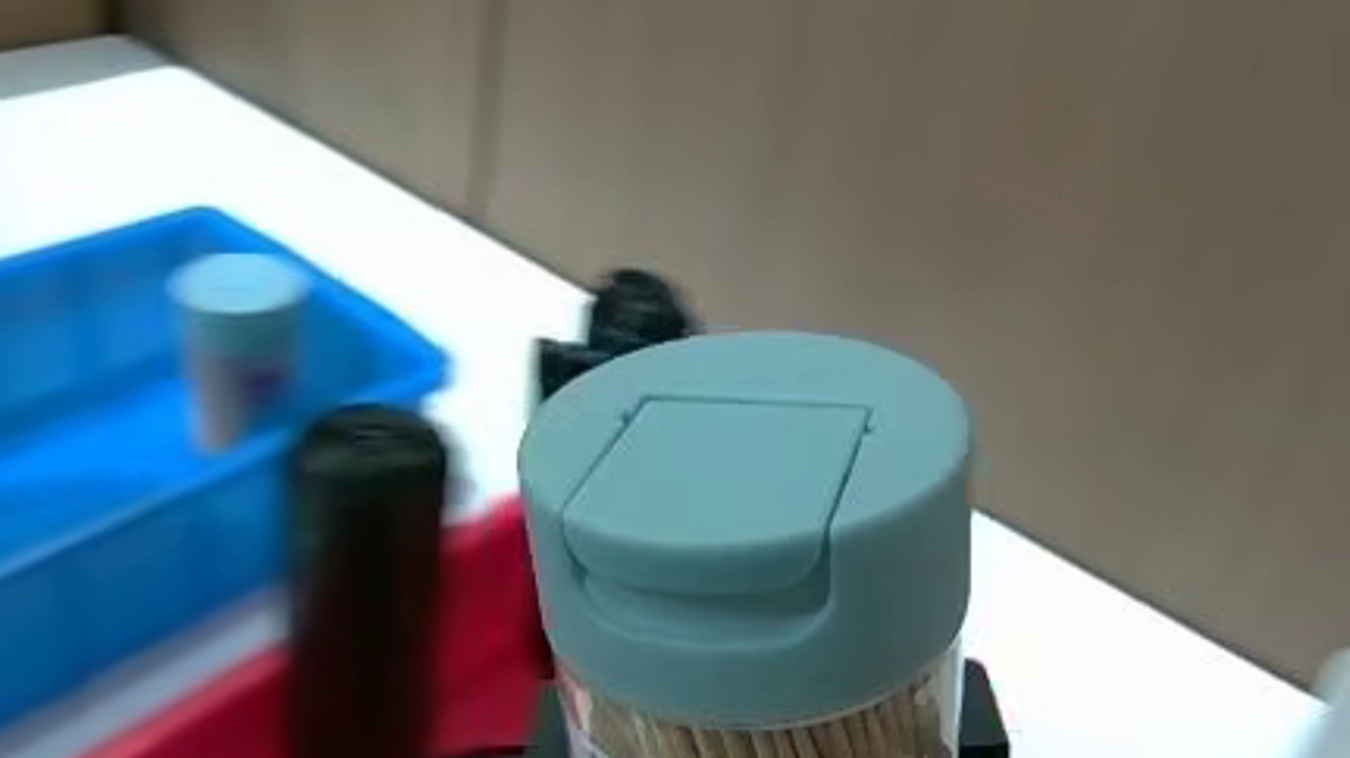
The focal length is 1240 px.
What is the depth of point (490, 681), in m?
0.455
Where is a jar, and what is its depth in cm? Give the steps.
Location: (743, 499)
Opposite edges: (563, 668), (957, 646)
Size in pixels = √((957 - 563)² + (668 - 646)²) = 395 px
Real size ≈ 3.8 cm
Distance from the camera = focal length · real size / size in pixels = 1240 · 3.8 / 395 = 11.9 cm
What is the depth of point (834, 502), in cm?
10.9
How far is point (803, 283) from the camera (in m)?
0.623
